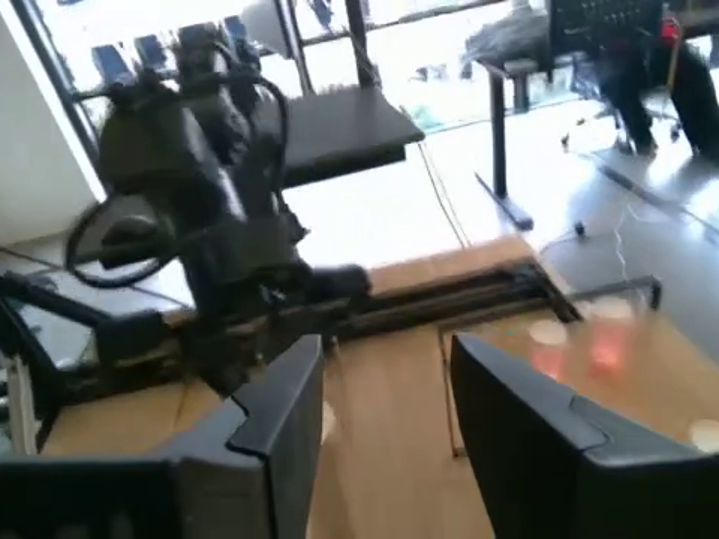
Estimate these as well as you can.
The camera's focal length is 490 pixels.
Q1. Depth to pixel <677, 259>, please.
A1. ~205.3 centimeters

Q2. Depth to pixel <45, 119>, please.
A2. ~304.2 centimeters

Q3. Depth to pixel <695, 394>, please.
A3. ~36.4 centimeters

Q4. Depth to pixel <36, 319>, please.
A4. ~66.1 centimeters

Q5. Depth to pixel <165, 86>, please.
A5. ~28.8 centimeters

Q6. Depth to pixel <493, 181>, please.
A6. ~272.4 centimeters

